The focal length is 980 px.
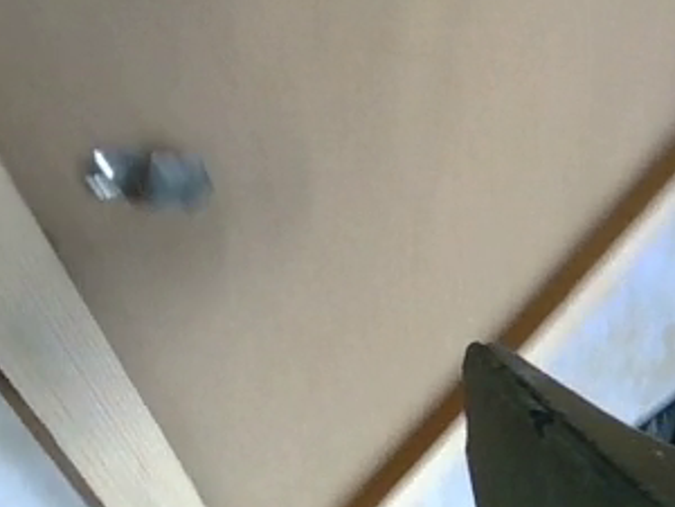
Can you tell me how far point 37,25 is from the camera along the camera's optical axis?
0.421ft

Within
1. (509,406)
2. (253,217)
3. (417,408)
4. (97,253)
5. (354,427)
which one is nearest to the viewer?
(509,406)

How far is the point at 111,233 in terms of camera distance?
0.15 meters

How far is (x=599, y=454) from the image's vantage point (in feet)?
0.34

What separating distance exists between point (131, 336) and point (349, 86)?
0.06 m

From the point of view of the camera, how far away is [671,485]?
96 millimetres

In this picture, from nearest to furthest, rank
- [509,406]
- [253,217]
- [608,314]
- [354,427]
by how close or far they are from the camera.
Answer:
[509,406], [253,217], [354,427], [608,314]

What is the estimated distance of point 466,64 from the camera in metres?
0.21

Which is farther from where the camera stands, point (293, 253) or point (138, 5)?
point (293, 253)

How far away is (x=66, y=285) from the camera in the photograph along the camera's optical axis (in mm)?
148

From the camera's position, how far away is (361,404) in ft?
0.79

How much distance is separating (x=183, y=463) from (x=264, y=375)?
25mm

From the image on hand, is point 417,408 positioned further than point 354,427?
Yes

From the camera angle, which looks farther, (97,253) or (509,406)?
(97,253)

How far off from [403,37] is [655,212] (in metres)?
0.16

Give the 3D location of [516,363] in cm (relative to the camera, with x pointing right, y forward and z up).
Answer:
(2.4, 13.8, -1.5)

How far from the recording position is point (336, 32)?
0.18 meters

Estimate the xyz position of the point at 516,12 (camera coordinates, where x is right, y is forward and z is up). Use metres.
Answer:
(0.038, 0.216, 0.052)

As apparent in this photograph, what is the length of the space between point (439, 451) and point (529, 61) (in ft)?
0.36

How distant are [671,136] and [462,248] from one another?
105mm

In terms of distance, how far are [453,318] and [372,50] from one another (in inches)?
3.64

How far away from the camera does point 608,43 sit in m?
0.26

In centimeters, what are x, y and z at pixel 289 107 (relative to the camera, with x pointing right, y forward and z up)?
(-0.9, 17.5, 2.6)
